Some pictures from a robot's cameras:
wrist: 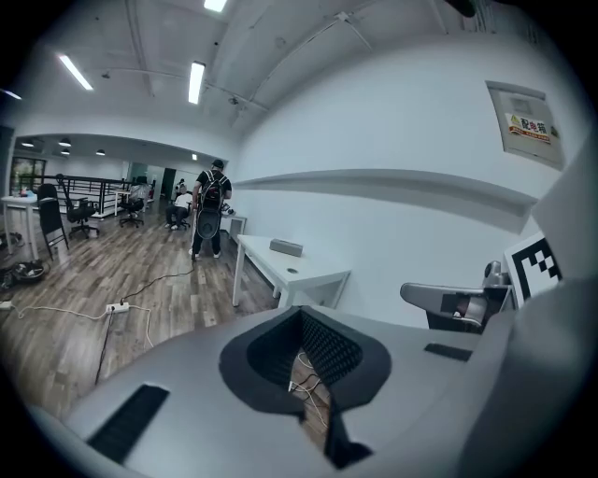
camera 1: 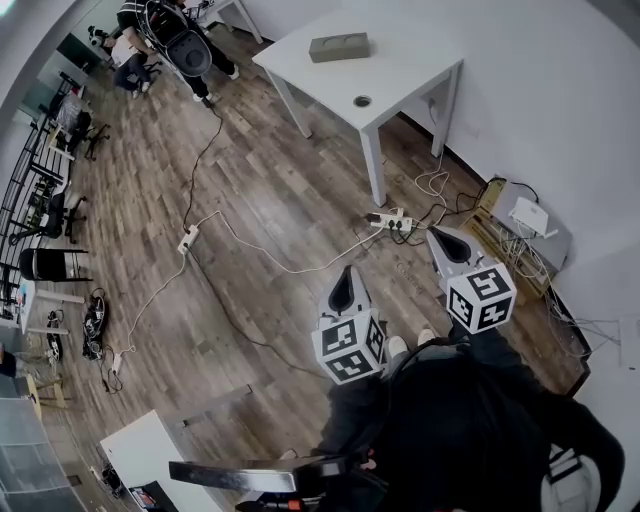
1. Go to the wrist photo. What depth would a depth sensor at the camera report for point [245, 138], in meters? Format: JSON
{"result_m": 3.41}
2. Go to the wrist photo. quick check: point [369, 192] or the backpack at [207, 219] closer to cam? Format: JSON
{"result": "point [369, 192]"}
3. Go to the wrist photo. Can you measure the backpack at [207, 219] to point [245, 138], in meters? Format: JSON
{"result_m": 2.90}
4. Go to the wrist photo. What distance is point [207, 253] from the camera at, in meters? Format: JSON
{"result_m": 2.47}
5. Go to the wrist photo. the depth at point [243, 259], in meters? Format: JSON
{"result_m": 1.32}
